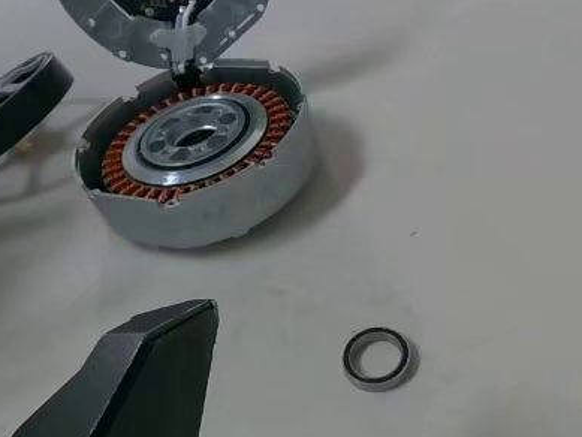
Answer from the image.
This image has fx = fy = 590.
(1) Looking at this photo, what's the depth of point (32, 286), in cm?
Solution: 24.2 centimeters
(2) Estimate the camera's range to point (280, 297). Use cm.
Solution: 20.6 centimeters
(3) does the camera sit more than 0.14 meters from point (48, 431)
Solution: no
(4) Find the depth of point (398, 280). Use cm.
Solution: 19.7 centimeters
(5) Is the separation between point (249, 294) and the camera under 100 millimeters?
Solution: no
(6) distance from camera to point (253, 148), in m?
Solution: 0.231 meters
